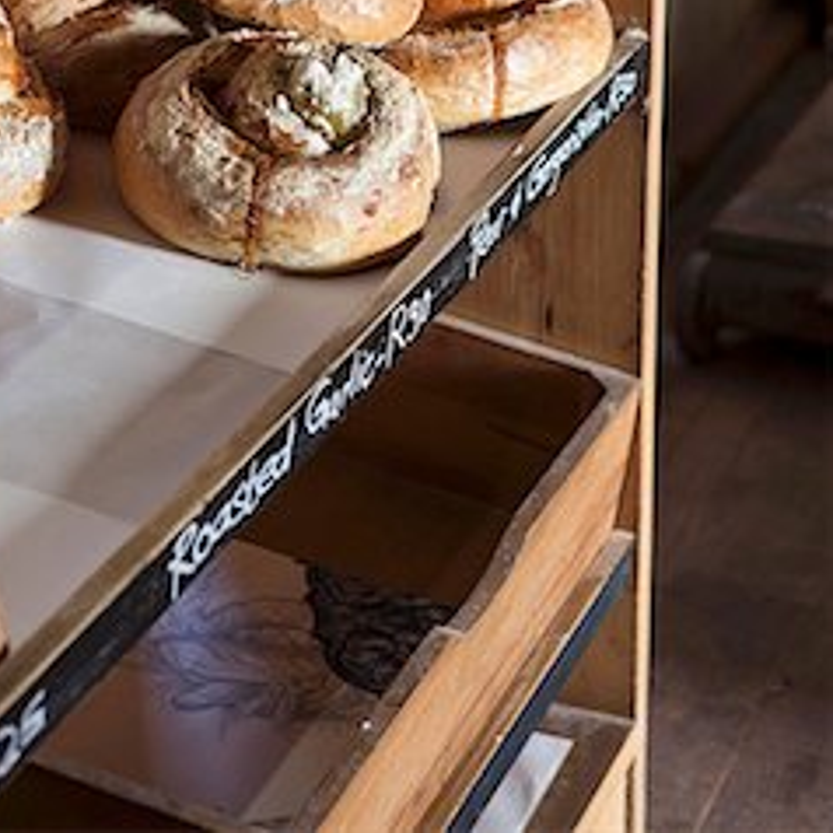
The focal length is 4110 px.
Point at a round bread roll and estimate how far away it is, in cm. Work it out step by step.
Location: (278, 155)
Edge pixels: (117, 141), (439, 166)
Span in the image = sqrt((439 - 117)^2 + (166 - 141)^2) = 323 px
Actual span: about 17.5 cm
Depth = focal length * actual span / span in the image = 4110 * 17.5 / 323 = 222.7 cm
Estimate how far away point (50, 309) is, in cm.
217.1
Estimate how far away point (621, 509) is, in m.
2.796
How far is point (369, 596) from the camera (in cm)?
266.3
